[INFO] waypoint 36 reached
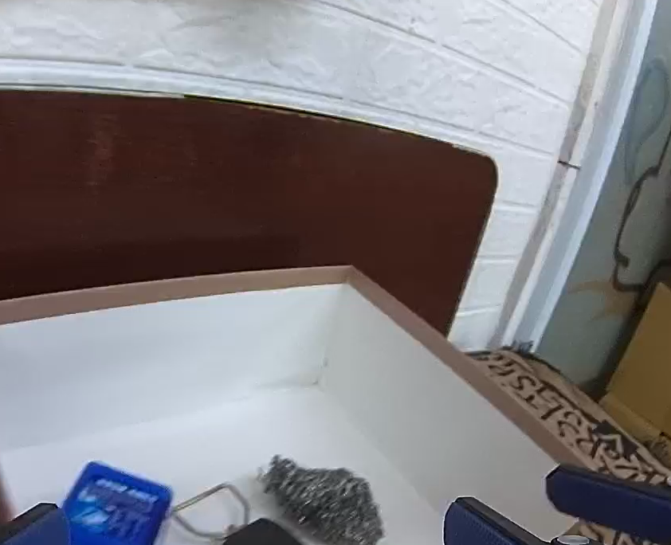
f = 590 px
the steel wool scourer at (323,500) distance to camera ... 0.356 m
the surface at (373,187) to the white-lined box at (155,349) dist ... 0.231 m
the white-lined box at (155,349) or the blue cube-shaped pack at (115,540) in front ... the blue cube-shaped pack
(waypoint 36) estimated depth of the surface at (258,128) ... 0.415 m
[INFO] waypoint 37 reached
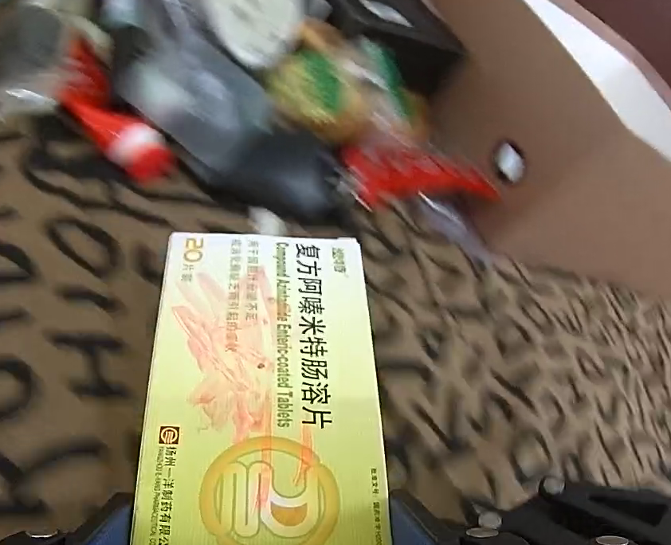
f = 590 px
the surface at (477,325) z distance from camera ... 0.297 m
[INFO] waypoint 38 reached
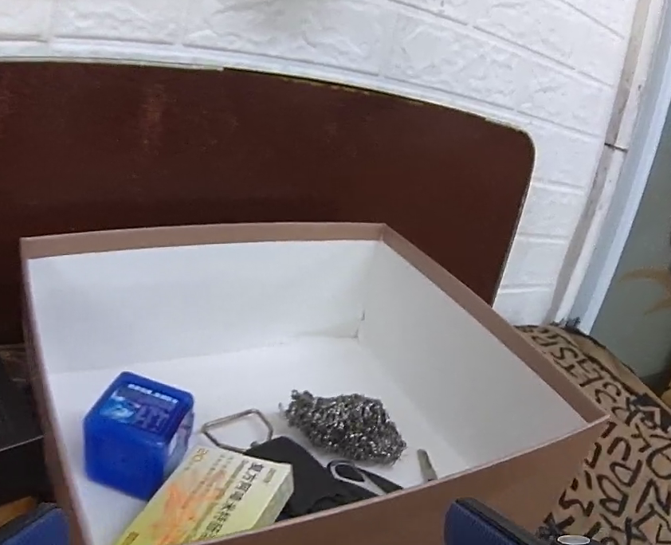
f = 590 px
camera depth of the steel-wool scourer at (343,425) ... 0.402 m
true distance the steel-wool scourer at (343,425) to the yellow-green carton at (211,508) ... 0.128 m
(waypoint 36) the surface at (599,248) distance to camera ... 0.950 m
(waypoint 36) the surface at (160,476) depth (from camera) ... 0.376 m
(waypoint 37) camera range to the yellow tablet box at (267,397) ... 0.150 m
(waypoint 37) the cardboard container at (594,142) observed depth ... 0.298 m
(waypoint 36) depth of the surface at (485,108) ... 0.630 m
